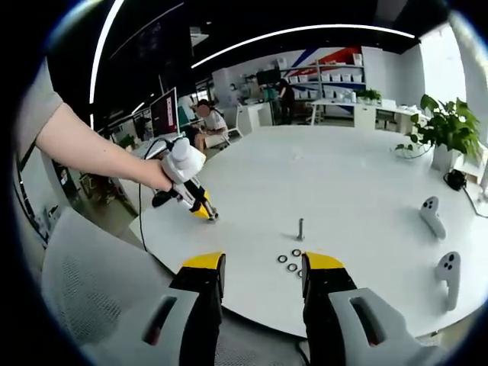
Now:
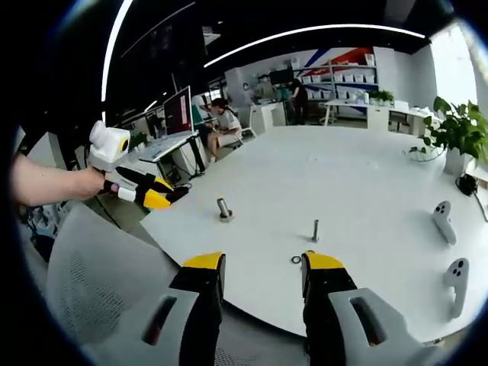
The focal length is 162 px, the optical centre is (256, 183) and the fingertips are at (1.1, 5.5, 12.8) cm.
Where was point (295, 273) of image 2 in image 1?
[283, 272]
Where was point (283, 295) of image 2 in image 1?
[273, 295]
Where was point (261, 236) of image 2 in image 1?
[248, 237]
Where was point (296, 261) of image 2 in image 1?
[282, 260]
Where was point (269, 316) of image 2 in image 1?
[263, 316]
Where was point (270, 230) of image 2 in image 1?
[256, 230]
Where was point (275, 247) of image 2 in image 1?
[262, 247]
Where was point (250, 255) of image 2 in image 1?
[238, 256]
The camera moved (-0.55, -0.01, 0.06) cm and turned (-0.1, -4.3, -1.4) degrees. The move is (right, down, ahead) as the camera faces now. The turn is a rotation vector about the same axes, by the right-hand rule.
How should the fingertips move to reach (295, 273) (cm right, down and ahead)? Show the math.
Same point in image 1: (283, 272)
Lens distortion: too large to triangulate
Depth by eye ≈ 25.4 cm
Right of the camera ≈ 7.0 cm
Down from the camera ≈ 16.2 cm
From the fingertips = (right, down, depth) − fingertips = (7.0, 16.2, 25.4) − (1.1, 5.5, 12.8) = (5.9, 10.7, 12.6) cm
Would the fingertips close on that exact spot? no
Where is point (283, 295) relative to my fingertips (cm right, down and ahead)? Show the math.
Same point in image 1: (273, 295)
Lens distortion: too large to triangulate
Depth by eye ≈ 22.1 cm
Right of the camera ≈ 4.4 cm
Down from the camera ≈ 18.8 cm
From the fingertips = (right, down, depth) − fingertips = (4.4, 18.8, 22.1) − (1.1, 5.5, 12.8) = (3.3, 13.3, 9.3) cm
Would the fingertips close on that exact spot? no
